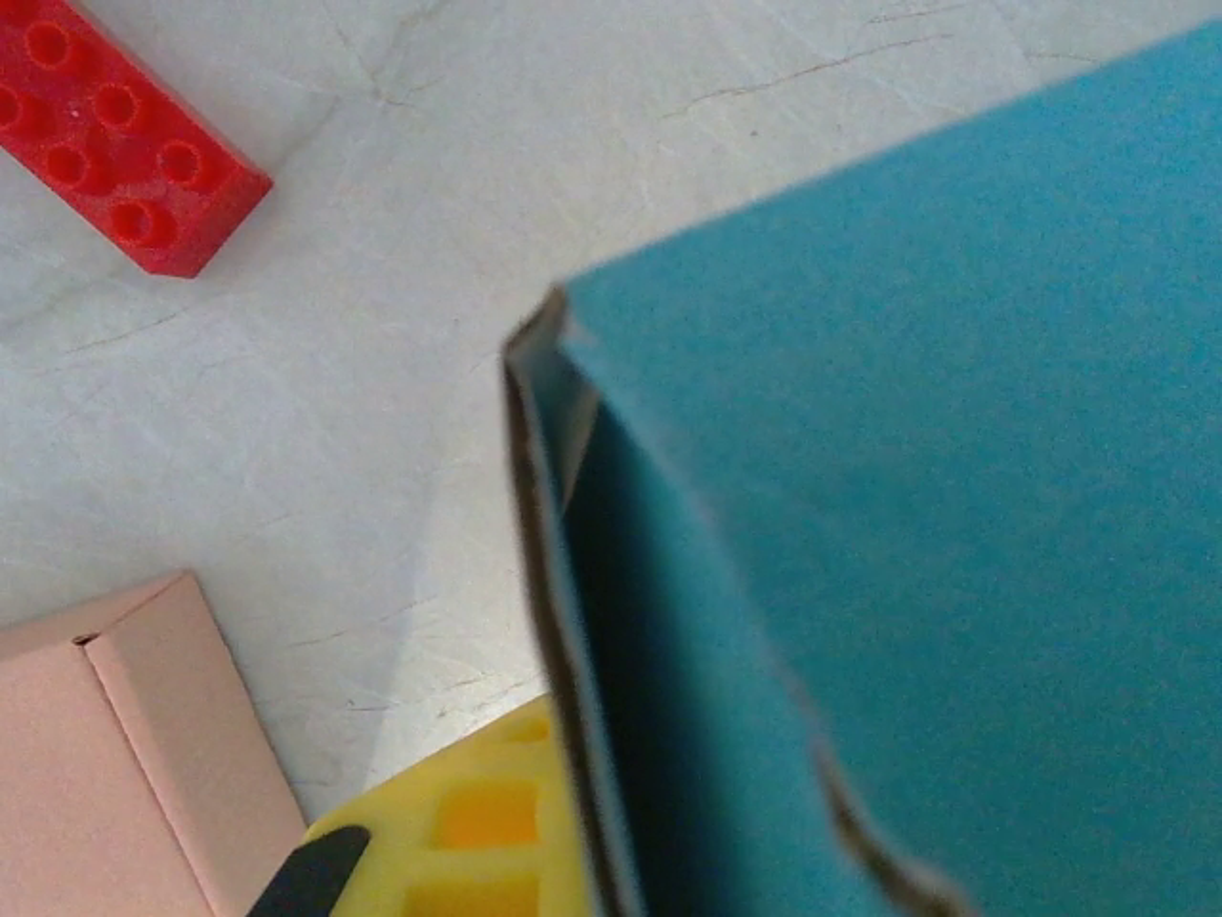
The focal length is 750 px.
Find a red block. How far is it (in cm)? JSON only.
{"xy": [90, 125], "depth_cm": 15.5}
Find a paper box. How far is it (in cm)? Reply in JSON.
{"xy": [146, 801], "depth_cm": 15.9}
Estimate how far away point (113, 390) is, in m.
0.18
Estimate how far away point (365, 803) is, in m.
0.07
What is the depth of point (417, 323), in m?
0.19
